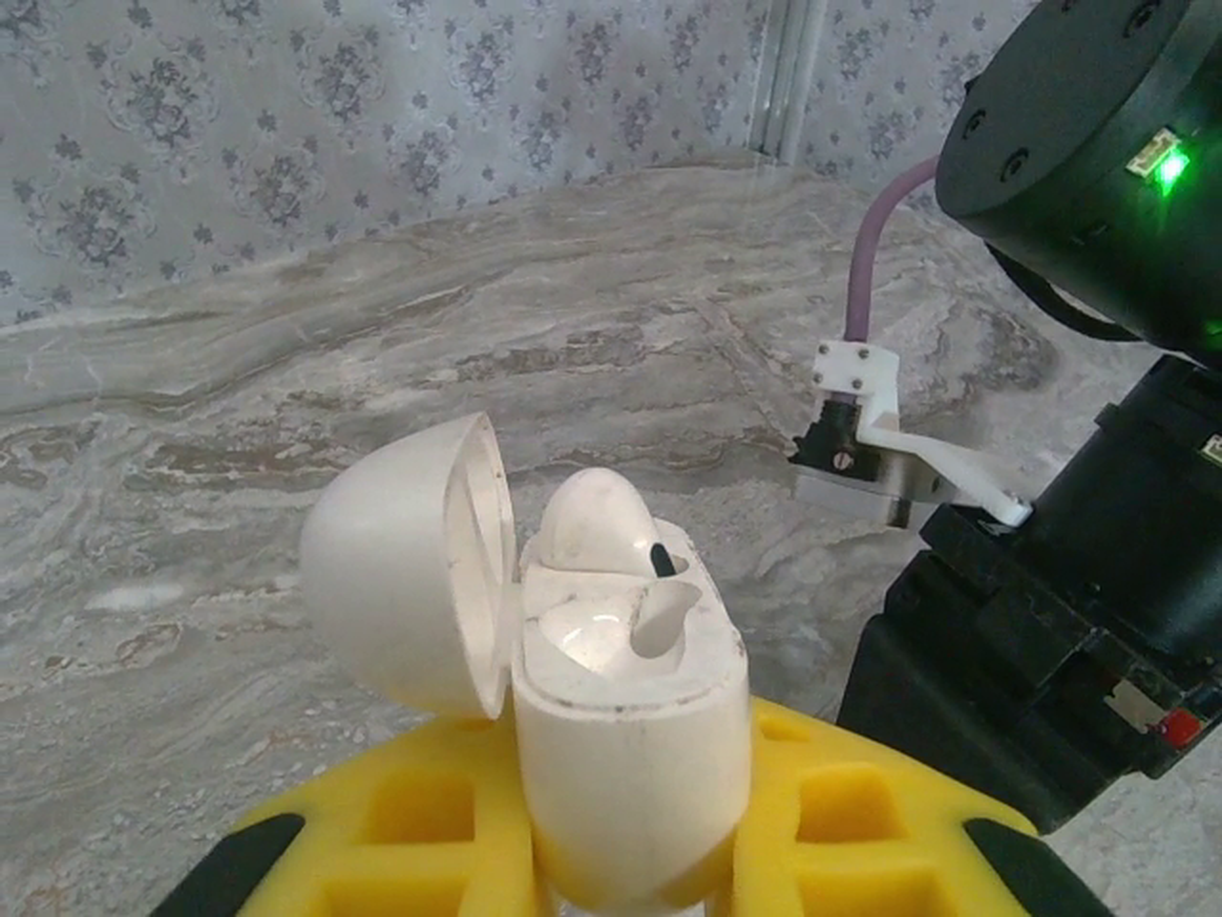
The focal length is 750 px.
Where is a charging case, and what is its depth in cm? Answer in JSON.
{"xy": [621, 707], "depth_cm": 5.5}
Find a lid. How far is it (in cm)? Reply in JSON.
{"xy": [405, 564], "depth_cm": 5.8}
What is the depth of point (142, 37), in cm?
43.1
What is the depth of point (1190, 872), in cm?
23.5
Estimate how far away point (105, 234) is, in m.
0.47
